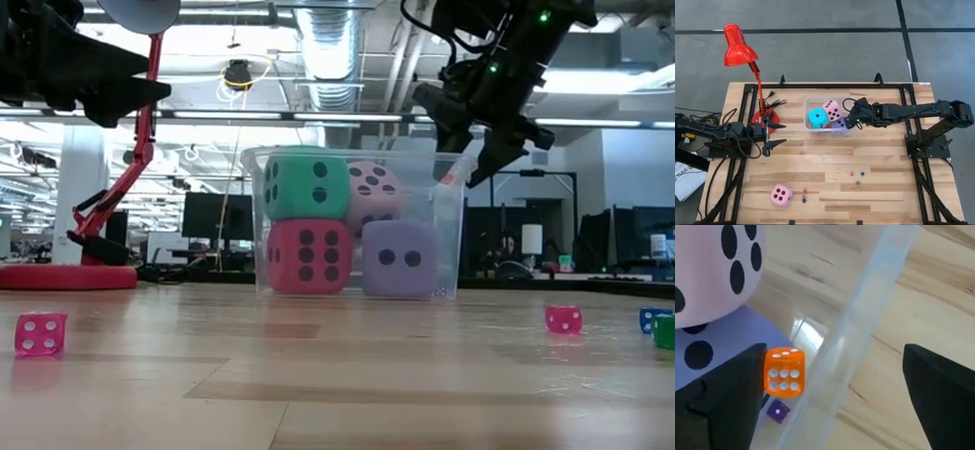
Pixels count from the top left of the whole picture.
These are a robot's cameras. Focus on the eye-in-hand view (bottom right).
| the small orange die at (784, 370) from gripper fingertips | 2.2 centimetres |
